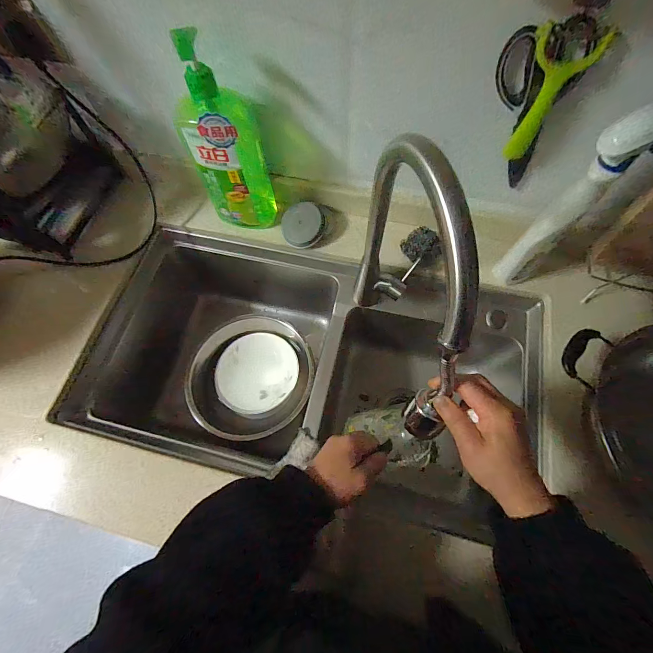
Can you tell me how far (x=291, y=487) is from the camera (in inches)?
16.78

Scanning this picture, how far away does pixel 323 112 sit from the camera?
472 millimetres

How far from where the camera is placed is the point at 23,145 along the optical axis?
48.2 centimetres

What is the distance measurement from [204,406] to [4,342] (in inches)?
14.10

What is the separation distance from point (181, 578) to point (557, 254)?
2.217 feet

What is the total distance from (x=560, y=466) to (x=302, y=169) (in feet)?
1.996

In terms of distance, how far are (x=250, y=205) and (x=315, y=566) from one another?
0.525m

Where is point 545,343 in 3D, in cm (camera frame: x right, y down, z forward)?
(35.0, 2.6, 52.8)

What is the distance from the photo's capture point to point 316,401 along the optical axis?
538 millimetres

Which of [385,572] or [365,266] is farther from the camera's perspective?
[365,266]

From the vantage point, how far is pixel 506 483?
0.972 ft

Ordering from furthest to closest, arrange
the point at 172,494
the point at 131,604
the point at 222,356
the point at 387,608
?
the point at 222,356, the point at 172,494, the point at 387,608, the point at 131,604

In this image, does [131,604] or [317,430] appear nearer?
[131,604]

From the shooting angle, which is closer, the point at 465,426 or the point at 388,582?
the point at 465,426

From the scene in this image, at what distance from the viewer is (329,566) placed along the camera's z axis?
39.8 cm

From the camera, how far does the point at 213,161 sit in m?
0.474

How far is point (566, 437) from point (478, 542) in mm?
194

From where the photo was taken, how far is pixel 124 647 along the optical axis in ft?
0.843

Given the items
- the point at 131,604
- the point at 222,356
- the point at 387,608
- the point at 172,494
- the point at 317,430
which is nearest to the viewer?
the point at 131,604

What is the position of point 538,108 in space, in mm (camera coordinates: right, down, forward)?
(238, -245, 370)

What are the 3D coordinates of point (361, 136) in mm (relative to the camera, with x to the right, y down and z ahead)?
(51, -281, 486)

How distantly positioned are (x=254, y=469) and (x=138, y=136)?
1.947ft

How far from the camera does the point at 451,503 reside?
1.415 ft
